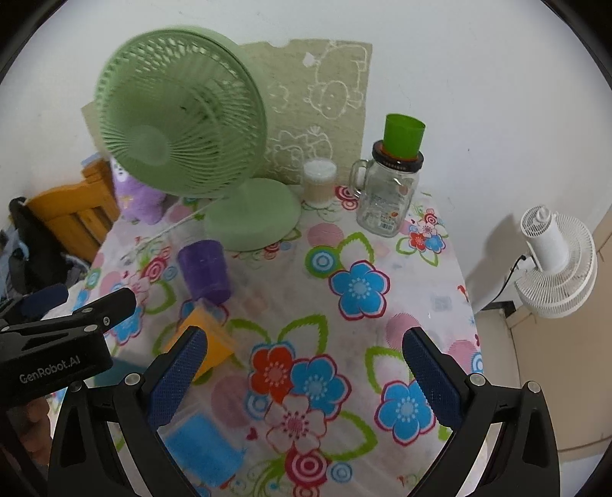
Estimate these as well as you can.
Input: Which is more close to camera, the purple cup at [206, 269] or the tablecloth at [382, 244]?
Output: purple cup
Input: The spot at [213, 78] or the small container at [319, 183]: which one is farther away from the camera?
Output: small container at [319, 183]
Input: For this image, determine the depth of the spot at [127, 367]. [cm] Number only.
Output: 20.7
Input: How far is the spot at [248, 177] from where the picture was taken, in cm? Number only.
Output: 24.7
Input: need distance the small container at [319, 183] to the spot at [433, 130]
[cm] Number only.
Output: 25.1
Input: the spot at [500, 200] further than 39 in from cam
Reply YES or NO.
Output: NO.
